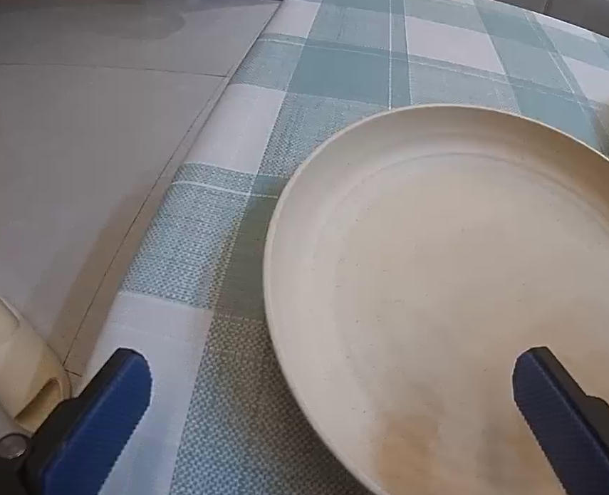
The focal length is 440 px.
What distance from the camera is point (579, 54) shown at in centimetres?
33.1

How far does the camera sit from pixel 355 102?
241 millimetres

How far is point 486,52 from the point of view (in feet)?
0.993

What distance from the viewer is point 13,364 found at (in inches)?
21.11

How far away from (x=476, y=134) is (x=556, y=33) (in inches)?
11.24

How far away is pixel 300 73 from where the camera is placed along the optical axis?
0.257 metres

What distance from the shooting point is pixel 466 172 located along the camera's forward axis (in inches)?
7.97

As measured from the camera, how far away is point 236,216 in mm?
183

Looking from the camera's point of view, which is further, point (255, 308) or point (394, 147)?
point (394, 147)

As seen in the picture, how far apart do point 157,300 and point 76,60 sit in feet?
4.330

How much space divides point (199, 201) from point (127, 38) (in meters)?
1.329

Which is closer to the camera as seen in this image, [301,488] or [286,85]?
[301,488]

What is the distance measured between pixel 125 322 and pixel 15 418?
0.571 meters

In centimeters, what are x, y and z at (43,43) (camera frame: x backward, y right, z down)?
(-122.1, -94.0, -69.9)

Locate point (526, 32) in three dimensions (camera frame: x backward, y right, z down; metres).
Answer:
(-0.344, 0.212, -0.206)

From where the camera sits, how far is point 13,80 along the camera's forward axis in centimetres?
107.8

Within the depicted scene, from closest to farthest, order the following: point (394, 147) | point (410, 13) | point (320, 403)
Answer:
point (320, 403), point (394, 147), point (410, 13)

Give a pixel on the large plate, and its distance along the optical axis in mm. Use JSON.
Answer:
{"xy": [480, 307], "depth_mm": 161}
